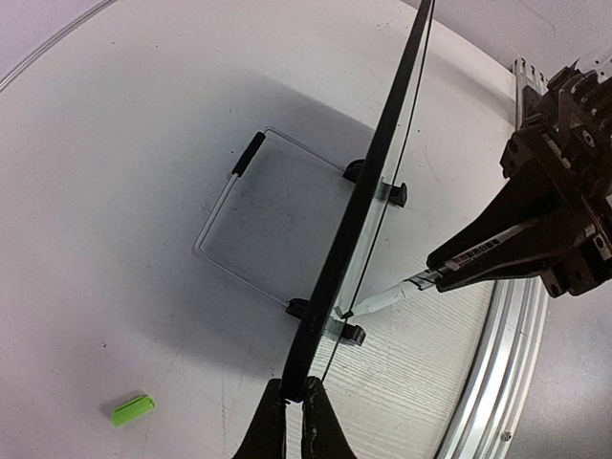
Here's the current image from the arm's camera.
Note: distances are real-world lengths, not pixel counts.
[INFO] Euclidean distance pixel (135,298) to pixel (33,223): 145 millimeters
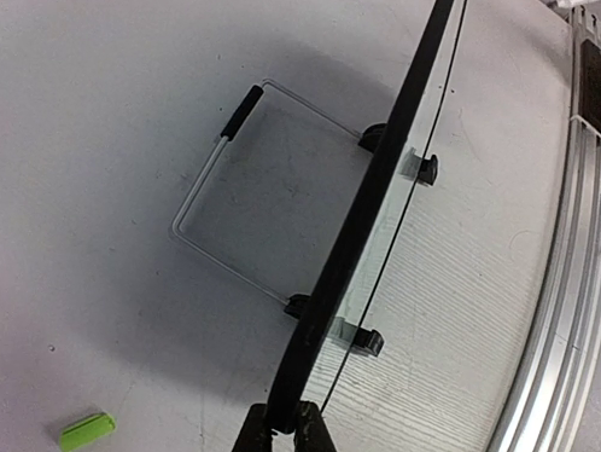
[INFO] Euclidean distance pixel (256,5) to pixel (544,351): 438 millimeters
